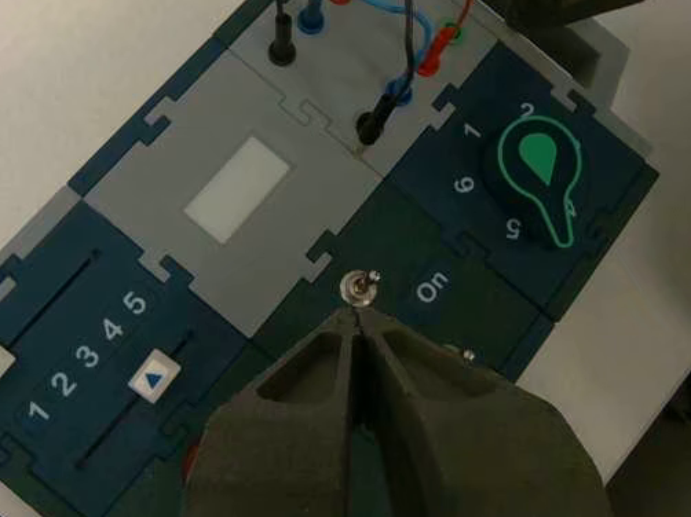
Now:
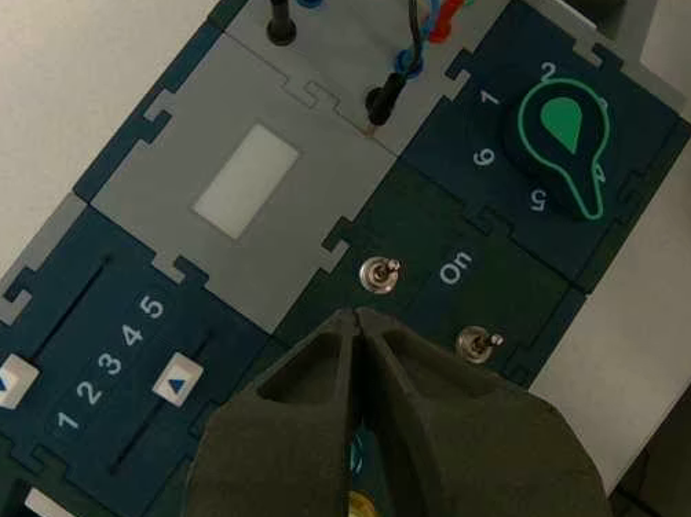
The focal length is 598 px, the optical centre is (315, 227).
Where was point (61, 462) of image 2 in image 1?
[27, 453]
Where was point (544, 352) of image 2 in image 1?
[512, 375]
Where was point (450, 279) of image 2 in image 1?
[427, 298]
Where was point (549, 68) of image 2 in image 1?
[528, 108]
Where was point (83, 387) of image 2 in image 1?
[58, 377]
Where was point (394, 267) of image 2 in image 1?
[374, 279]
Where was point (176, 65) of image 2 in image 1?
[179, 75]
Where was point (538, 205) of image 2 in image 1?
[513, 233]
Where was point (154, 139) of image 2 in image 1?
[153, 142]
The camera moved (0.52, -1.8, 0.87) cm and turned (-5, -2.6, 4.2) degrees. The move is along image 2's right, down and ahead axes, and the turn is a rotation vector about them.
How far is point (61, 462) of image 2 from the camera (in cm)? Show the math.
Same point in image 1: (27, 453)
Lens distortion: small
Without the rotation = (27, 453) rotated by (5, 2.6, -4.2) degrees = (82, 410)
Disparity in y = 410 − 462 = -52 px
Pixels from centre = 410 − 227 = 183 px
Depth = (focal length × move down − pixels from centre × move ahead) ÷ disparity = (598 × (-1.8) − 183 × 0.87) ÷ (-52) = (-1076.4 − 159.21) ÷ (-52) = -1235.61 ÷ (-52) = 23.8 cm
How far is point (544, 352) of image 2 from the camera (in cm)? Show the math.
Same point in image 1: (512, 375)
Lens distortion: small
Without the rotation = (512, 375) rotated by (5, 2.6, -4.2) degrees = (547, 307)
Disparity in y = 307 − 352 = -45 px
Pixels from centre = 307 − 227 = 80 px
Depth = (focal length × move down − pixels from centre × move ahead) ÷ disparity = (598 × (-1.8) − 80 × 0.87) ÷ (-45) = (-1076.4 − 69.6) ÷ (-45) = -1146 ÷ (-45) = 25.5 cm
